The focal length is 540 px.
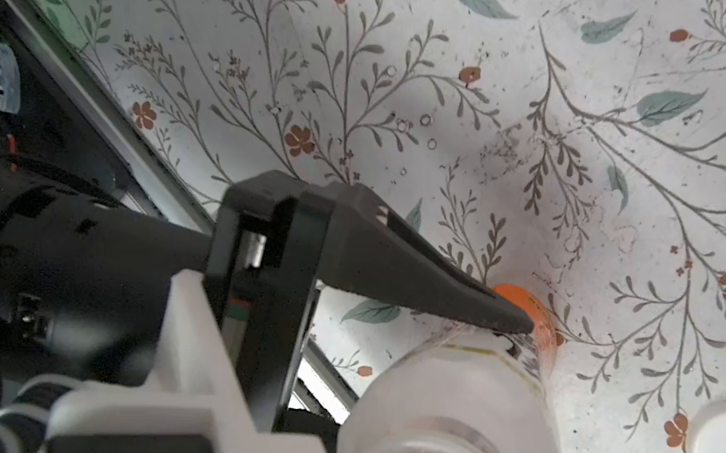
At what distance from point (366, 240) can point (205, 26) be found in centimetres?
21.2

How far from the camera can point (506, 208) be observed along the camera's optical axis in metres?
0.268

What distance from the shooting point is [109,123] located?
1.135 ft

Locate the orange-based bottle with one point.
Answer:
(458, 415)

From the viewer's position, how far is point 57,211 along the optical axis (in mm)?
176

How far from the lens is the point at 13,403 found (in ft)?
0.396

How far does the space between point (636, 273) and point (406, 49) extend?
157mm

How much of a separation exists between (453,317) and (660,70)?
0.165 metres

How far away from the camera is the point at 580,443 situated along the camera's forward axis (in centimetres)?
25.3

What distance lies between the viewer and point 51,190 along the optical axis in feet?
0.603

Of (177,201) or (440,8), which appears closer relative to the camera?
(440,8)

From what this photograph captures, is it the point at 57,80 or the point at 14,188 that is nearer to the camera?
the point at 14,188

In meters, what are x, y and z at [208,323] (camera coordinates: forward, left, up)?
(0.137, 0.035, -0.023)

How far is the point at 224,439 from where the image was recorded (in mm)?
102

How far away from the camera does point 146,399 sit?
0.348 feet

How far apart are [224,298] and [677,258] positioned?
0.207 m

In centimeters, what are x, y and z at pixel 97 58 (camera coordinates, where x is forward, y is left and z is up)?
(35.1, 14.2, 8.3)

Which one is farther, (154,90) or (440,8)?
(154,90)
